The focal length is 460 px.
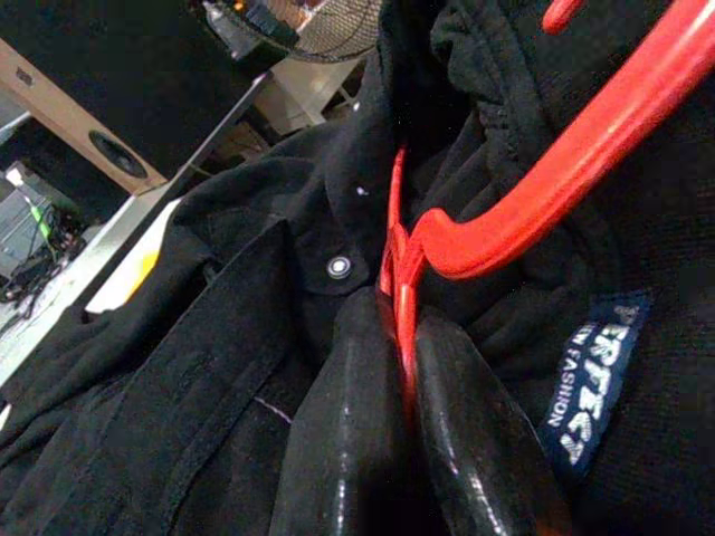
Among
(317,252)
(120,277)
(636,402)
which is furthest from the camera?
(120,277)

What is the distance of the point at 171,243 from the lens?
0.663 feet

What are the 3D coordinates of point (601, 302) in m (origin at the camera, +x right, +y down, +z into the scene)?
(0.046, 0.006, 0.085)

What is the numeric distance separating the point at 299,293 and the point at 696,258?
115 millimetres

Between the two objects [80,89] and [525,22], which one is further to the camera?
[80,89]

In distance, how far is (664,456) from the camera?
0.234 ft

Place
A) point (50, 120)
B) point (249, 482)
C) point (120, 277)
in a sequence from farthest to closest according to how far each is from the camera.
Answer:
point (50, 120)
point (120, 277)
point (249, 482)

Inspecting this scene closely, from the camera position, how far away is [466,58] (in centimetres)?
10.5

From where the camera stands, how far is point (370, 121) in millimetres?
140

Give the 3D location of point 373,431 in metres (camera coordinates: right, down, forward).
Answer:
(0.002, 0.021, 0.059)

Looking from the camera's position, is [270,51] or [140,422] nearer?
[140,422]

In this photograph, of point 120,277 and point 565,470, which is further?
point 120,277

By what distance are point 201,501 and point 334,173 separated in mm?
102

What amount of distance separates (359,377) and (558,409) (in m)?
0.041

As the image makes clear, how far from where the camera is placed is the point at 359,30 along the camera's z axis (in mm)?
707

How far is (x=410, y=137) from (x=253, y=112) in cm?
84.1

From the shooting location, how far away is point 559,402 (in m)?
0.083

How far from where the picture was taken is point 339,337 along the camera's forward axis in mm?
77

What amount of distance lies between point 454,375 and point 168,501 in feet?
0.316

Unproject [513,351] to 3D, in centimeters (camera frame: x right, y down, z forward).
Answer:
(3.3, 1.8, 9.8)

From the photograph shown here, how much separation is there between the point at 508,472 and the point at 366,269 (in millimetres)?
99

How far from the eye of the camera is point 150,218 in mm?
753

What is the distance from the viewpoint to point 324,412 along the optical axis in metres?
0.064
